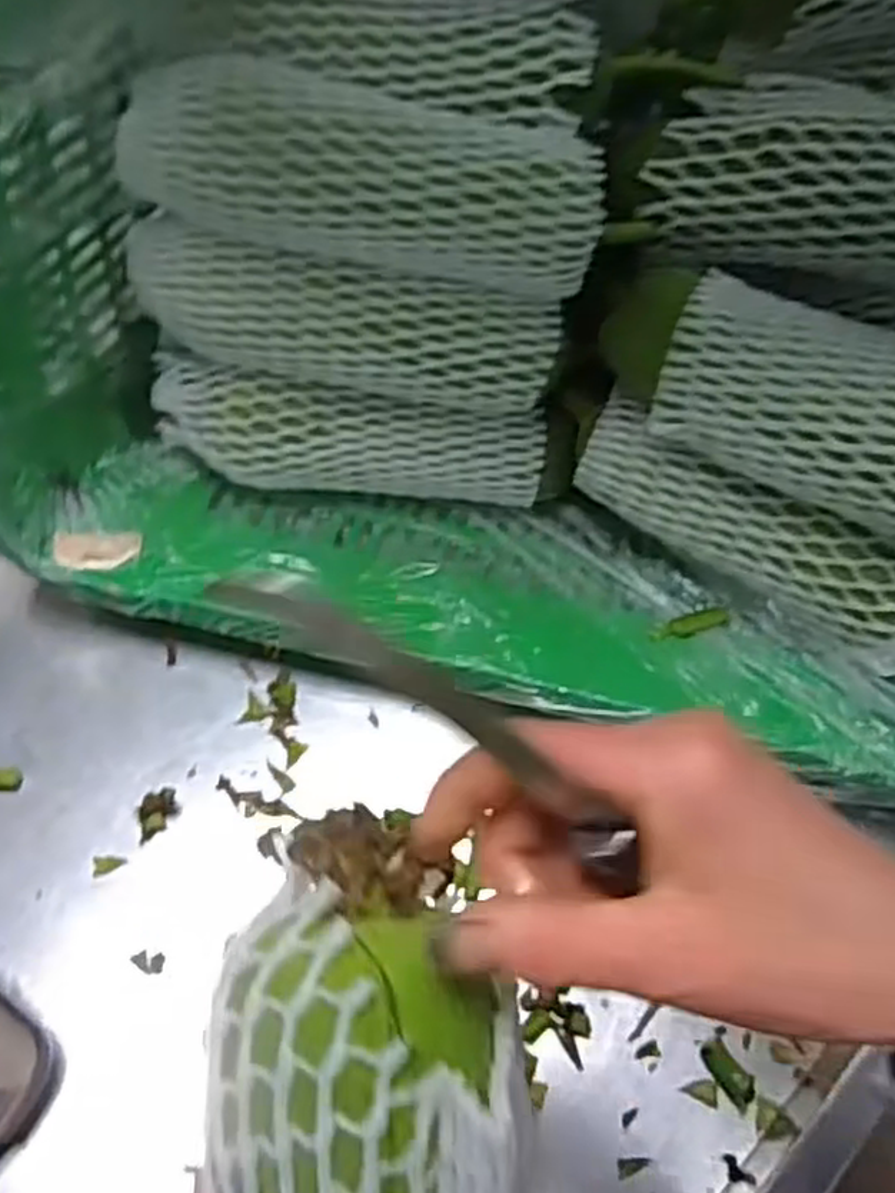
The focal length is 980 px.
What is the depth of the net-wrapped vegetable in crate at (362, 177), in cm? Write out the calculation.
Opposite edges: (121, 121), (602, 232)
Real size ≈ 24.3 cm
Size in the image = √((602 − 121)² + (232 − 121)²) = 494 px
Distance = focal length × real size ÷ size in the image = 980 × 24.3 ÷ 494 = 48.2 cm
